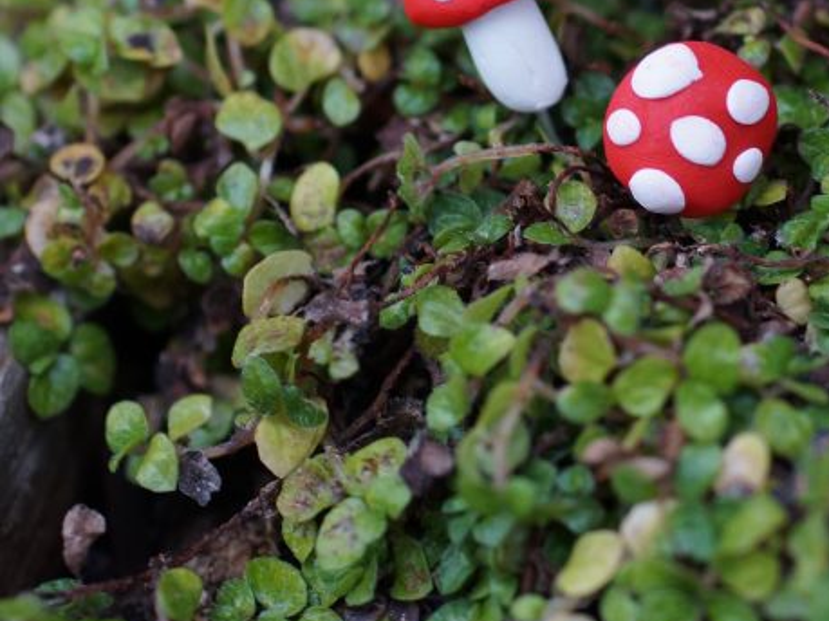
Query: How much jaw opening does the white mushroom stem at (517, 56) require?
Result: about 0.8 cm
